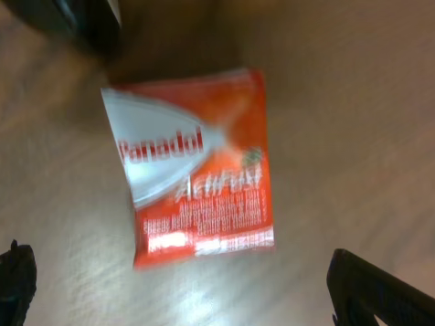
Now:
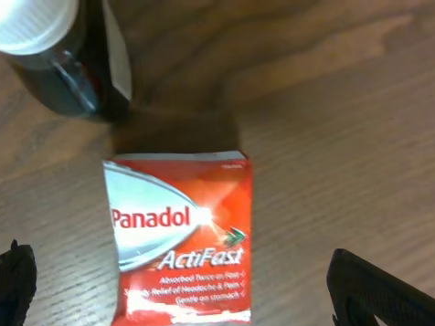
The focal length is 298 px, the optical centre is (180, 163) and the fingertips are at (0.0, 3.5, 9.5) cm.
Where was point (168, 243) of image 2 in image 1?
[183, 169]
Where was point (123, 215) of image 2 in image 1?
[131, 145]
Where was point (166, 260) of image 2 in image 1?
[183, 188]
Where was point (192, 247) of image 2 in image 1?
[208, 172]
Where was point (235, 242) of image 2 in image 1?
[253, 161]
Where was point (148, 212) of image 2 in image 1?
[158, 138]
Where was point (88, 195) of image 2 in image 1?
[87, 139]
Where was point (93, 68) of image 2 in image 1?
out of view
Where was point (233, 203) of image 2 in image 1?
[246, 120]
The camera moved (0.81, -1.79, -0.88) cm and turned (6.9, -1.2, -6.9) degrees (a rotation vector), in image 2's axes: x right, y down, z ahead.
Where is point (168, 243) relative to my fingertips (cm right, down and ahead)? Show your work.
In image 1: (183, 169)
Lens distortion: small
With the camera's turn undone = (183, 169) rotated by (-6.9, 1.2, 6.9) degrees = (186, 206)
Parallax in y = 206 − 243 = -37 px
Pixels from centre = 206 − 163 = 43 px
Depth = (focal length × move down − pixels from centre × move ahead) ÷ parallax = (298 × (-1.79) − 43 × (-0.88)) ÷ (-37) = (-533.42 − (-37.84)) ÷ (-37) = -495.58 ÷ (-37) = 13.4 cm
Right of the camera = (x − centre x) × depth ÷ focal length = (168 − 180) × 13.4 ÷ 298 = -0.5 cm
Down from the camera = (y − centre y) × depth ÷ focal length = (243 − 163) × 13.4 ÷ 298 = 3.6 cm
From the fingertips = (right, down, depth) − fingertips = (-0.5, 3.6, 13.4) − (0.0, 3.5, 9.5) = (-0.5, 0.1, 3.9) cm
Between the fingers? no
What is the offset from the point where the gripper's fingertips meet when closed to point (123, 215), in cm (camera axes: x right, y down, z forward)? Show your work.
In image 1: (131, 145)
Lens distortion: small
With the camera's turn undone = (131, 145) rotated by (-6.9, 1.2, 6.9) degrees = (138, 175)
Parallax in y = 175 − 215 = -40 px
Pixels from centre = 175 − 163 = 12 px
Depth = (focal length × move down − pixels from centre × move ahead) ÷ parallax = (298 × (-1.79) − 12 × (-0.88)) ÷ (-40) = (-533.42 − (-10.56)) ÷ (-40) = -522.86 ÷ (-40) = 13.1 cm
Right of the camera = (x − centre x) × depth ÷ focal length = (123 − 180) × 13.1 ÷ 298 = -2.5 cm
Down from the camera = (y − centre y) × depth ÷ focal length = (215 − 163) × 13.1 ÷ 298 = 2.3 cm
From the fingertips = (right, down, depth) − fingertips = (-2.5, 2.3, 13.1) − (0.0, 3.5, 9.5) = (-2.5, -1.2, 3.6) cm
Between the fingers? no
